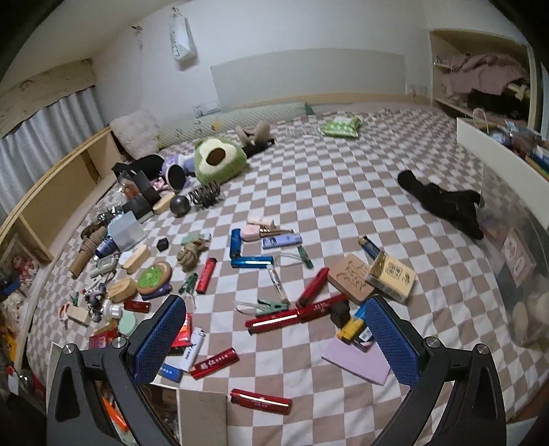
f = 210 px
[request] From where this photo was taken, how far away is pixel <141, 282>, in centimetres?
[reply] 40.2
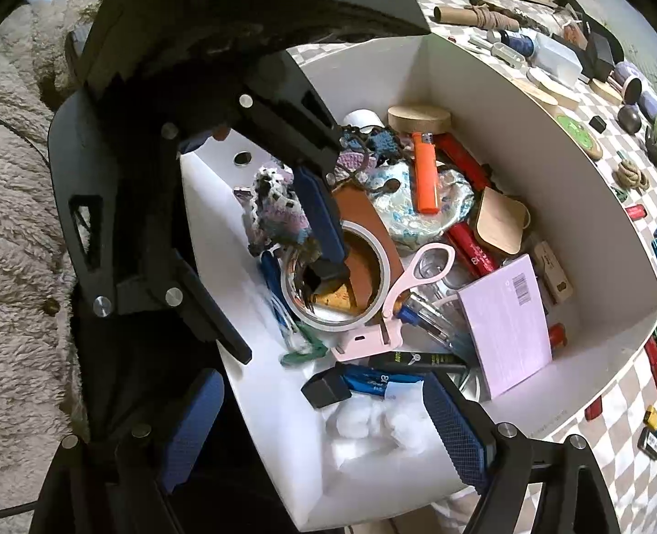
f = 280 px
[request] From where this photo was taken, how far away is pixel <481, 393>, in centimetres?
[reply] 18.9
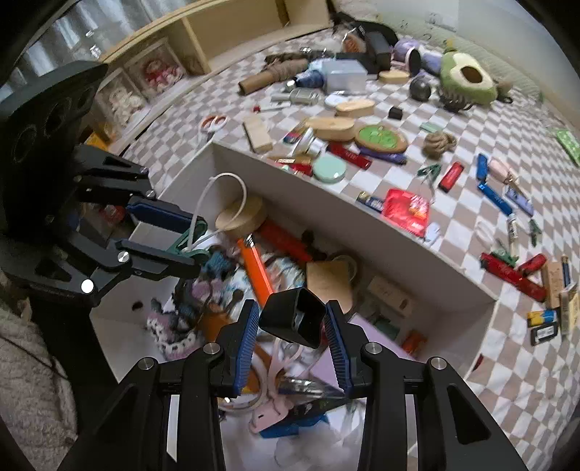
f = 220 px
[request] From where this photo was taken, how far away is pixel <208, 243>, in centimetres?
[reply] 26.2
